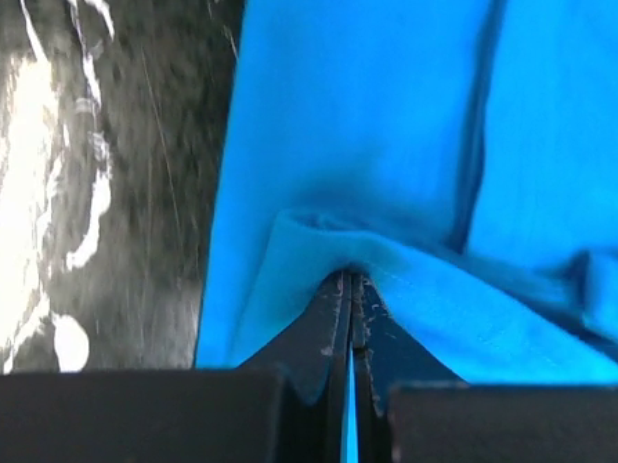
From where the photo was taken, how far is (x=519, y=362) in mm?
159

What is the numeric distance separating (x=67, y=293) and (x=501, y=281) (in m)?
0.12

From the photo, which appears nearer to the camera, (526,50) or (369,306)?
(369,306)

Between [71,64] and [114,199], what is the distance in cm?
3.3

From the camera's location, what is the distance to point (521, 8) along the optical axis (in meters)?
0.13

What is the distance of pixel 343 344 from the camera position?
0.307ft

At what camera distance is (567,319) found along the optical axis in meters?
0.16

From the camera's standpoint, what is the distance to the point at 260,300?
5.86 inches

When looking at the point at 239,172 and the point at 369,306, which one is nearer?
the point at 369,306

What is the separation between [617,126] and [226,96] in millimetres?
110

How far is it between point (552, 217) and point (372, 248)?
2.17 inches

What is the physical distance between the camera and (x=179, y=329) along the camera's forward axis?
157 millimetres

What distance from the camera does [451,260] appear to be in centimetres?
15.1

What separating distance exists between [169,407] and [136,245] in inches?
4.65

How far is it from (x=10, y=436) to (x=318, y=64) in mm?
115

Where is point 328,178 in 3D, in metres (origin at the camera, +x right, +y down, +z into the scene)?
(0.005, -0.014, 0.143)

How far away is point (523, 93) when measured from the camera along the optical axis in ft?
0.46

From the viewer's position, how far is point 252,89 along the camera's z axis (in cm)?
13.4

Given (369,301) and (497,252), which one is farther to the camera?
(497,252)

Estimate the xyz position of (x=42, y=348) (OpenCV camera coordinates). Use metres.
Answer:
(-0.071, 0.032, 0.152)

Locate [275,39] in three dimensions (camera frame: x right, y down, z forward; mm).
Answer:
(-8, -46, 130)
